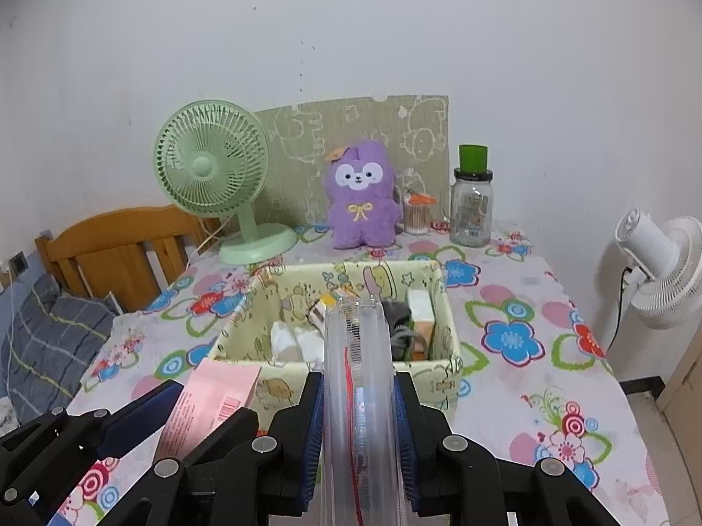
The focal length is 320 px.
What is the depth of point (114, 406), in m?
0.312
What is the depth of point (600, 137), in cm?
51.3
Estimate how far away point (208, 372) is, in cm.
14.8
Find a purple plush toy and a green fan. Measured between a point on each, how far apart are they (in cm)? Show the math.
Purple plush toy: pixel (364, 215), depth: about 57.3 cm
Green fan: pixel (210, 151), depth: about 43.9 cm
Difference in the image plane: about 26.3 cm
Depth difference = 57.3 - 43.9 = 13.4 cm
Straight-line distance = sqrt(difference in the image plane^2 + depth difference^2) = sqrt(26.3^2 + 13.4^2) = 29.5 cm
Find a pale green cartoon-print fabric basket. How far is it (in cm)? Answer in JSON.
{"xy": [282, 293], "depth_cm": 36.4}
